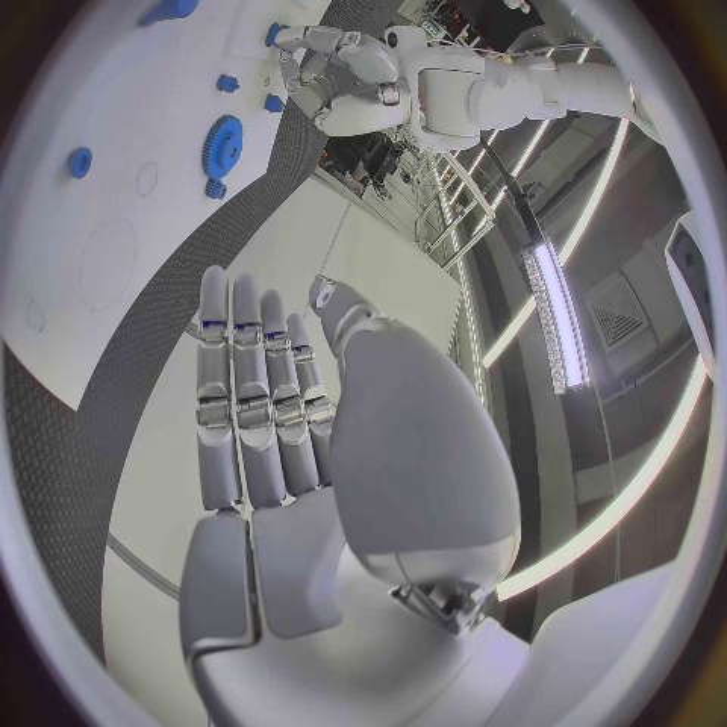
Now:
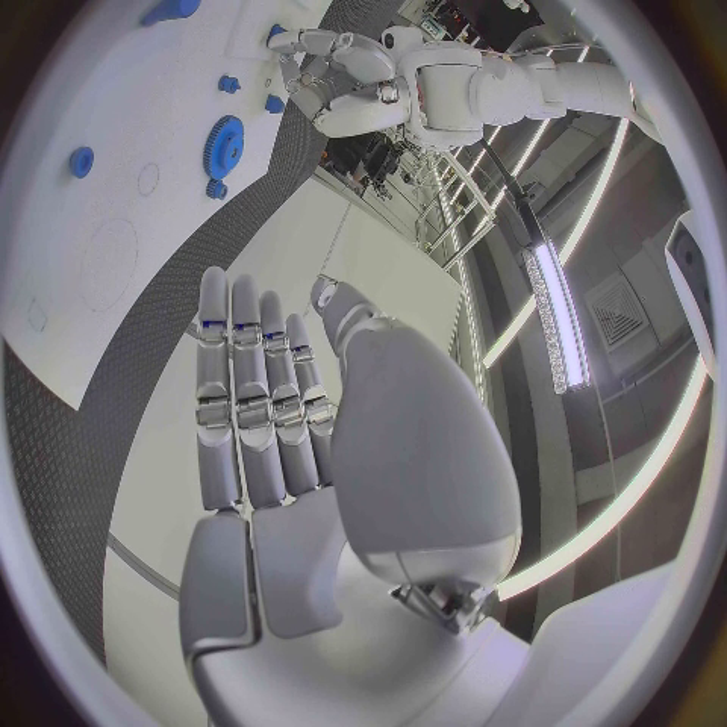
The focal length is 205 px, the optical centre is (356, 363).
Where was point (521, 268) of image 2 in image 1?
[521, 269]
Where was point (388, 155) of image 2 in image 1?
[388, 154]
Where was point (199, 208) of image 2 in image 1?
[198, 207]
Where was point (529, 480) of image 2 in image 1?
[528, 481]
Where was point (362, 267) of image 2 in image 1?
[362, 267]
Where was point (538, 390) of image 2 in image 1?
[537, 390]
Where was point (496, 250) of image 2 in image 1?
[495, 250]
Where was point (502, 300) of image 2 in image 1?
[501, 300]
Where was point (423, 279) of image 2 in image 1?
[422, 279]
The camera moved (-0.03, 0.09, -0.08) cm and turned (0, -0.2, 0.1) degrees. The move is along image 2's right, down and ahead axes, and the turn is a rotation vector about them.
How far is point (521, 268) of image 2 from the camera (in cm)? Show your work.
Match in image 1: (521, 269)
Lens distortion: too large to triangulate
Depth ≈ 214.4 cm
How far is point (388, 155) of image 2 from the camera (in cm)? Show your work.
Match in image 1: (388, 154)
Lens distortion: too large to triangulate
Depth ≈ 150.4 cm
